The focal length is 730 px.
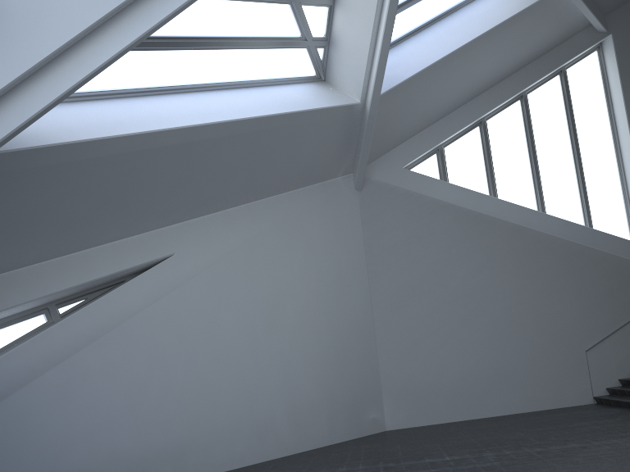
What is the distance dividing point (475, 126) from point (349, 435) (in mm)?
8680

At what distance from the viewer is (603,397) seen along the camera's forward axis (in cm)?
1669

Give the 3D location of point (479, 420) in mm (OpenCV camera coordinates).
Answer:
(3685, 4144, 16136)

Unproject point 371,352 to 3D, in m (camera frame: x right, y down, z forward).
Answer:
(1.27, 2.64, 16.32)

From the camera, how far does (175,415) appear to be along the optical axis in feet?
37.3

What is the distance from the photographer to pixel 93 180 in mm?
10278

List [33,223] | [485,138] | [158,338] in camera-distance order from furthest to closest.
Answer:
1. [485,138]
2. [158,338]
3. [33,223]

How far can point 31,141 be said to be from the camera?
9.19m

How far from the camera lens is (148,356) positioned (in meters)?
11.2

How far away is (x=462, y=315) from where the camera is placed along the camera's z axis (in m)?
17.1

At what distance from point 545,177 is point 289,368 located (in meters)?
9.24

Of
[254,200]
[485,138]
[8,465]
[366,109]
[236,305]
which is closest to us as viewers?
[8,465]

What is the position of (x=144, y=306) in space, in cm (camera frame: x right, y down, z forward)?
(-264, 109, 1132)

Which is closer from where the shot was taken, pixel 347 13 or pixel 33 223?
pixel 33 223

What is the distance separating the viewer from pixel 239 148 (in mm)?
12764

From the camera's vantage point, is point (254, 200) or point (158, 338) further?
point (254, 200)

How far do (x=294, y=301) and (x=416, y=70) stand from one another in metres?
5.90

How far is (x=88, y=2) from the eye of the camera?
28.1 feet

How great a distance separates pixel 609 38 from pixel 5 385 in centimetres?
1743

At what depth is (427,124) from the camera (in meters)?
17.9

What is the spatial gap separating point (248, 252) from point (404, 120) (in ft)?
18.7

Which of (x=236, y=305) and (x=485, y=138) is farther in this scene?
(x=485, y=138)

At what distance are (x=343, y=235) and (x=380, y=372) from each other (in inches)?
127
